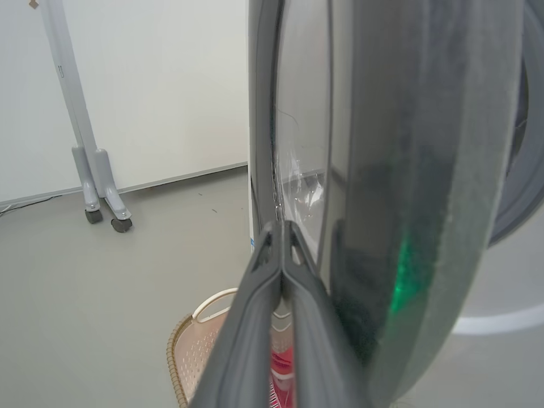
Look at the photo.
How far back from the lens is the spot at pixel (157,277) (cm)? Somewhere near 67.5 centimetres.
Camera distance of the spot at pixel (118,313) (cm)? About 57.1 centimetres.
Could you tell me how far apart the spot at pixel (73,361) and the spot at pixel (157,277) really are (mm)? Roughly 242 millimetres in a straight line.
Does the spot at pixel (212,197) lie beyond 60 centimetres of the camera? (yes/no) yes
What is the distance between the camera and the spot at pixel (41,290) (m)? It's roughly 0.627 metres from the lens.
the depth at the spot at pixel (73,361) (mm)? Roughly 469 millimetres from the viewpoint.
